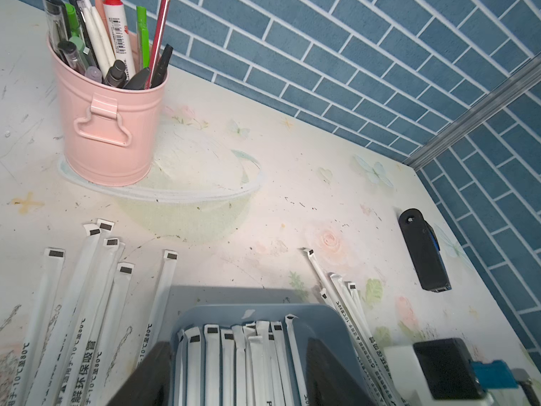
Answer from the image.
Q1. Which way to the pink cup near (111, 118) from the tool tip, left or right?
A1. left

Q2. What's the distance to the pink cup near (111, 118) from the camera position? Give it in cm. Digits only.
A2. 20.1

Q3. in gripper-cam coordinates, is the pink cup near (111, 118) an up move or a down move?
A3. up

